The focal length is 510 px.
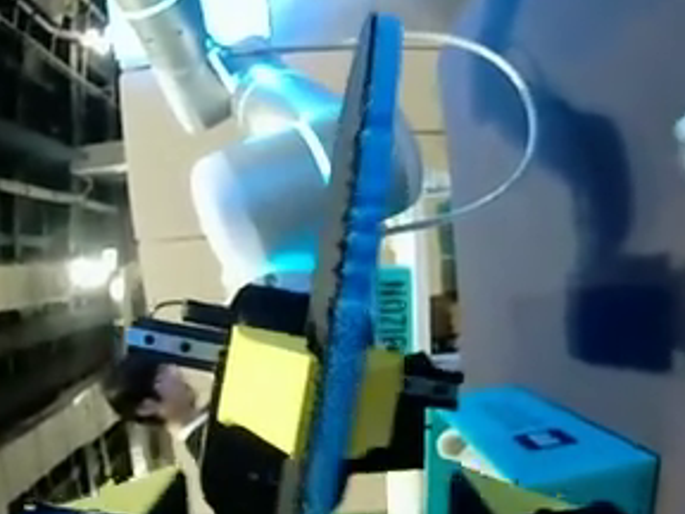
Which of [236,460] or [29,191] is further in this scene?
[29,191]

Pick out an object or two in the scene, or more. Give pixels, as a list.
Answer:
- insole (334, 484)

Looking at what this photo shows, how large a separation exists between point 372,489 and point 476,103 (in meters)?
2.316

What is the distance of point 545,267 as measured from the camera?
59.7 centimetres

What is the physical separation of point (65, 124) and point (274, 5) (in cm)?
479.1

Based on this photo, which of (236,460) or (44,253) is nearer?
(236,460)

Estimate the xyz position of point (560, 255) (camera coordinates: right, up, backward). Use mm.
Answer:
(258, 3, -558)

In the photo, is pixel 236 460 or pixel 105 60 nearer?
pixel 236 460

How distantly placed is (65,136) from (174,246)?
4.563 metres

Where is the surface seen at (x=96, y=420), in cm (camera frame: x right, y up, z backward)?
(-341.6, -224.3, -613.0)

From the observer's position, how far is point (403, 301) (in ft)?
5.923

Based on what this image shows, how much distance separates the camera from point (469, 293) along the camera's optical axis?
0.931m

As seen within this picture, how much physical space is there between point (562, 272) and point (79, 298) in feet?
21.543

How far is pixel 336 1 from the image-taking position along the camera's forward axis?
6.877ft

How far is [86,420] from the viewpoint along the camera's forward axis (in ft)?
19.380

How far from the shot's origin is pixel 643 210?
15.19 inches

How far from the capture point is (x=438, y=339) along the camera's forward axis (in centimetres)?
183.4

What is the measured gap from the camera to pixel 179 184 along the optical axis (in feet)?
7.235
